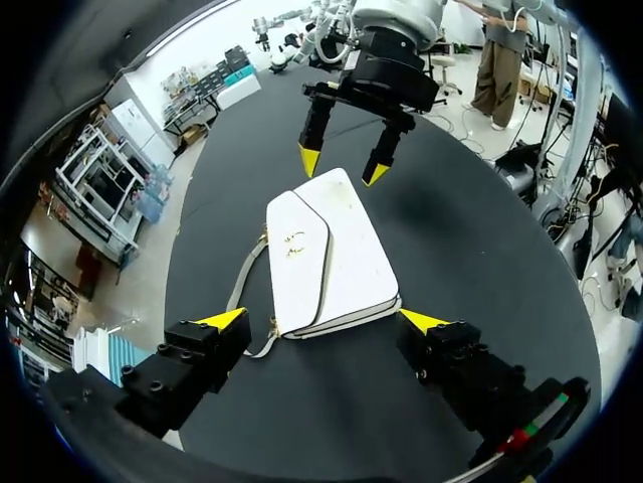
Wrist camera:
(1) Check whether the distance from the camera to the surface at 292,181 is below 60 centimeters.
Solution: Yes.
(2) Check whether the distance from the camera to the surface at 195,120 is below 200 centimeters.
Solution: No.
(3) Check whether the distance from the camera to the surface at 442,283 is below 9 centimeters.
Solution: No.
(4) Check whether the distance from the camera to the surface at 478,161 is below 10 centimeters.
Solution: No.
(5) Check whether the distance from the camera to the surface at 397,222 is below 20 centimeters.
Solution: No.
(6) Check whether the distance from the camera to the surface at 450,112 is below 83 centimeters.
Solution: No.
